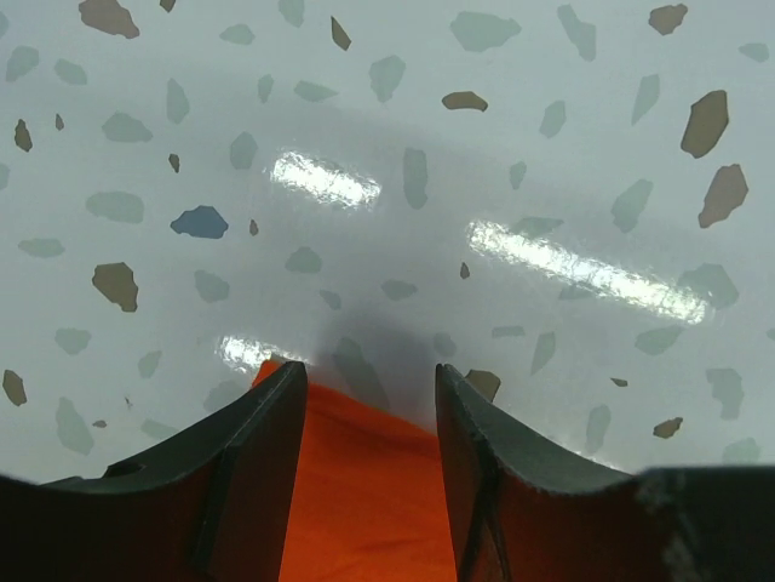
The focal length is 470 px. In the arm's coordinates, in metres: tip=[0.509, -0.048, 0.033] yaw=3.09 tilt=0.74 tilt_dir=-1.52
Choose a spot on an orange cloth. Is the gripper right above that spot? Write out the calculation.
Orange cloth: at (367, 521)
Spot straight below the gripper: (374, 361)
Gap right in the picture ≈ -0.002 m
Gap up in the picture ≈ -0.059 m
Picture right, in the arm's axes = (cos(yaw), sin(yaw)) = (cos(3.09), sin(3.09)) = (-0.999, 0.052)
Picture up, in the arm's axes = (-sin(yaw), cos(yaw)) = (-0.052, -0.999)
Move = gap right × picture right + gap up × picture up = -0.002 × (-0.999, 0.052) + (-0.059) × (-0.052, -0.999) = (0.005, 0.059) m
Target = tip + move = (0.509, -0.048) + (0.005, 0.059) = (0.514, 0.011) m
Length of the move = √(0.005² + 0.059²) = 0.059 m
Lined up (within 0.02 m)? 0.059 ≥ 0.02, so no
